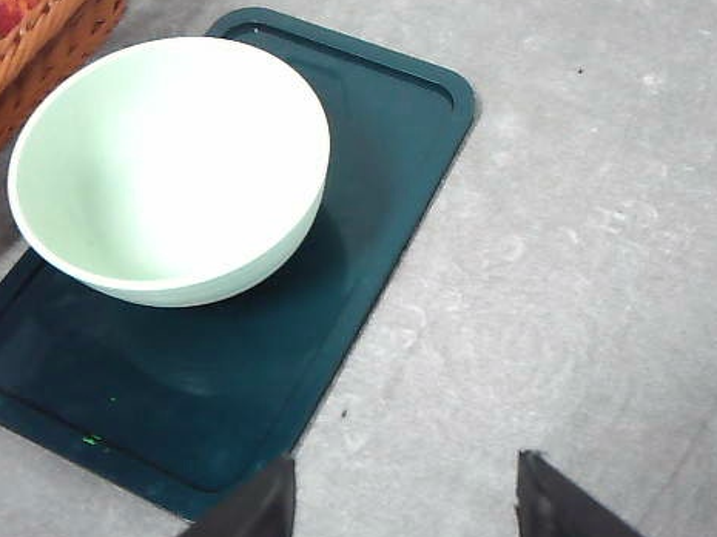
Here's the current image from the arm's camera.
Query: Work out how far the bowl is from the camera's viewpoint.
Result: 34.3 cm
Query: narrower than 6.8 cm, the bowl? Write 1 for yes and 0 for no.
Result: 0
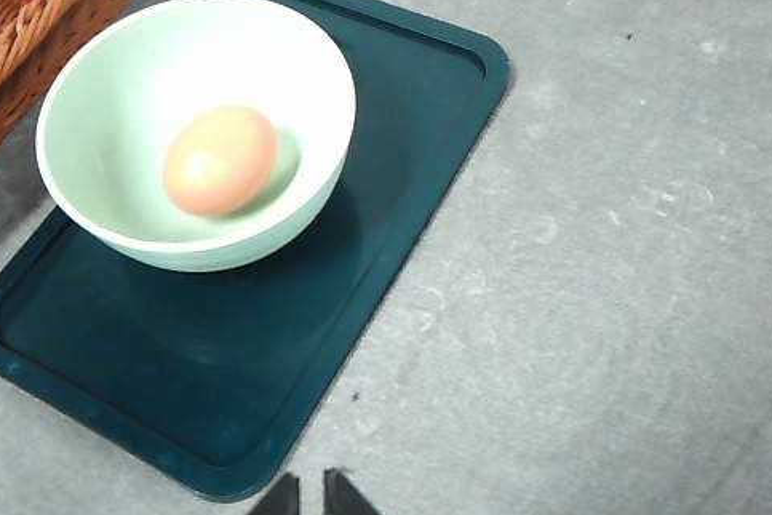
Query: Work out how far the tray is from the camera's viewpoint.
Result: 31.9 cm
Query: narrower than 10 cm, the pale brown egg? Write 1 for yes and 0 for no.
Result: 1
